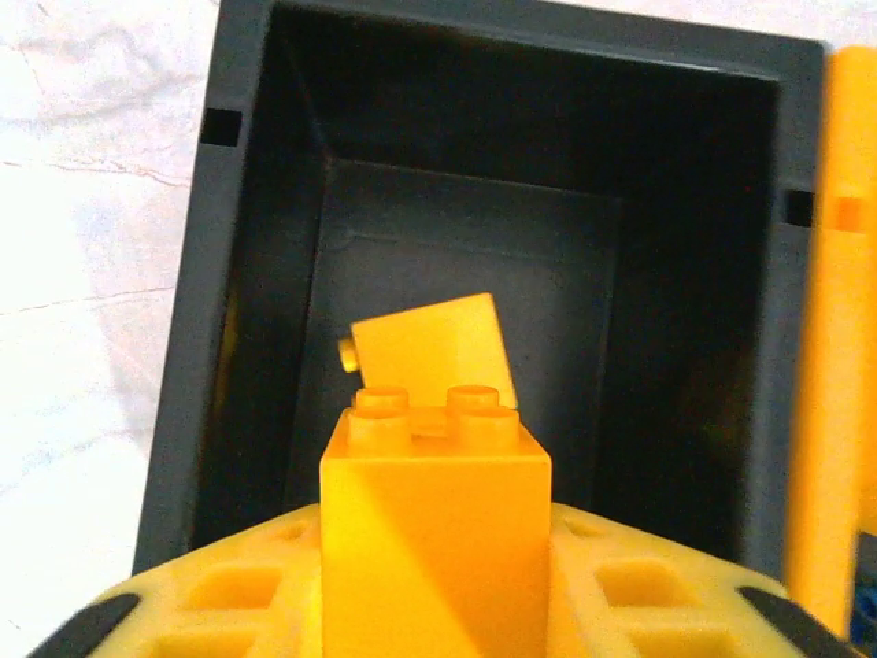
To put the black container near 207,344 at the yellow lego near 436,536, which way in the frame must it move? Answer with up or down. Down.
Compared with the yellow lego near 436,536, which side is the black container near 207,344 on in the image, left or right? Left.
